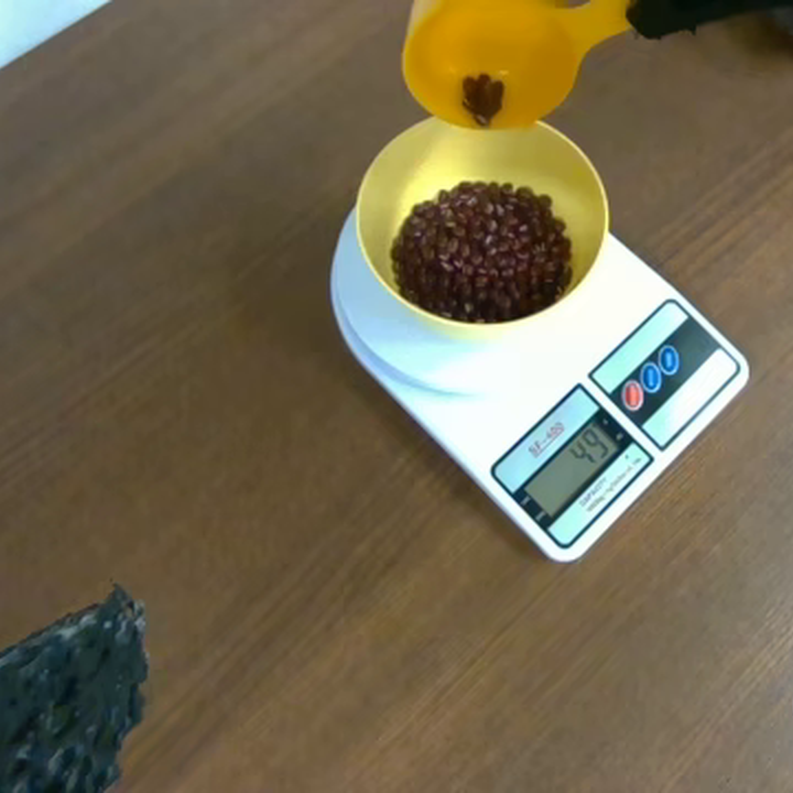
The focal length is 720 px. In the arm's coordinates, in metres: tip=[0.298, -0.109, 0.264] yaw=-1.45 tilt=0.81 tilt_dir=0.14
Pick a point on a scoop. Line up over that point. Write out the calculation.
Scoop: pixel (520, 42)
Spot straight below the gripper: (491, 660)
Offset right in the image ≈ 0.010 m
Offset up in the image ≈ 0.208 m
Image right, in the arm's axes = (cos(yaw), sin(yaw)) = (cos(-1.45), sin(-1.45)) = (0.121, -0.993)
Image up, in the arm's axes = (-sin(yaw), cos(yaw)) = (0.993, 0.121)
Move = offset right × image right + offset up × image up = 0.010 × (0.121, -0.993) + 0.208 × (0.993, 0.121) = (0.208, 0.015) m
Target = tip + move = (0.298, -0.109) + (0.208, 0.015) = (0.506, -0.094) m
Distance to move = √(0.208² + 0.015²) = 0.209 m
Already lined up (within 0.02 m)? 0.209 ≥ 0.02, so no
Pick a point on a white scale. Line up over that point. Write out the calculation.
White scale: pixel (569, 406)
Spot straight below the gripper: (491, 660)
Offset right in the image ≈ 0.039 m
Offset up in the image ≈ 0.125 m
Image right, in the arm's axes = (cos(yaw), sin(yaw)) = (cos(-1.45), sin(-1.45)) = (0.121, -0.993)
Image up, in the arm's axes = (-sin(yaw), cos(yaw)) = (0.993, 0.121)
Move = offset right × image right + offset up × image up = 0.039 × (0.121, -0.993) + 0.125 × (0.993, 0.121) = (0.129, -0.024) m
Target = tip + move = (0.298, -0.109) + (0.129, -0.024) = (0.427, -0.133) m
Distance to move = √(0.129² + (-0.024)²) = 0.131 m
Already lined up (within 0.02 m)? 0.131 ≥ 0.02, so no
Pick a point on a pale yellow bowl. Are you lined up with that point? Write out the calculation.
Pale yellow bowl: pixel (443, 155)
Spot straight below the gripper: (491, 660)
Offset right in the image ≈ -0.026 m
Offset up in the image ≈ 0.248 m
Image right, in the arm's axes = (cos(yaw), sin(yaw)) = (cos(-1.45), sin(-1.45)) = (0.121, -0.993)
Image up, in the arm's axes = (-sin(yaw), cos(yaw)) = (0.993, 0.121)
Move = offset right × image right + offset up × image up = -0.026 × (0.121, -0.993) + 0.248 × (0.993, 0.121) = (0.243, 0.056) m
Target = tip + move = (0.298, -0.109) + (0.243, 0.056) = (0.541, -0.053) m
Distance to move = √(0.243² + 0.056²) = 0.249 m
Lined up (within 0.02 m)? 0.249 ≥ 0.02, so no
